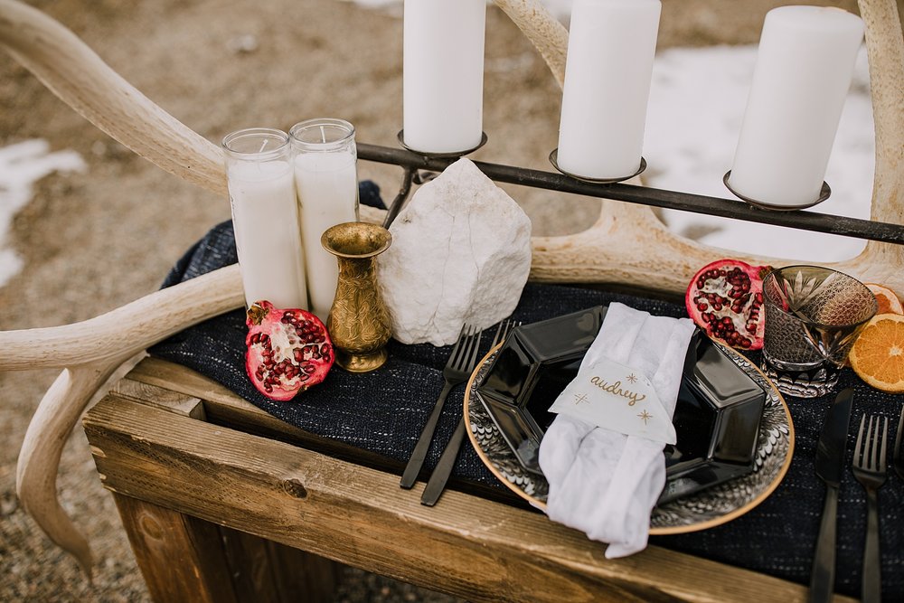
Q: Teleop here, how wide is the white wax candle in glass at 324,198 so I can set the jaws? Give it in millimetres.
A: 61 mm
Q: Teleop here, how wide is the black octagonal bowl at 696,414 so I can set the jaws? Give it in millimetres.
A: 263 mm
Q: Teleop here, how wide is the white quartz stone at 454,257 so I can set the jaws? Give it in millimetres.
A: 158 mm
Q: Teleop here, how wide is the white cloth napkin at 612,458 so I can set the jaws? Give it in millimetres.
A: 99 mm
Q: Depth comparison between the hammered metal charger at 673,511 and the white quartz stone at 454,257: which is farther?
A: the white quartz stone
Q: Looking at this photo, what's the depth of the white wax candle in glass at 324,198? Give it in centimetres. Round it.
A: 101 cm
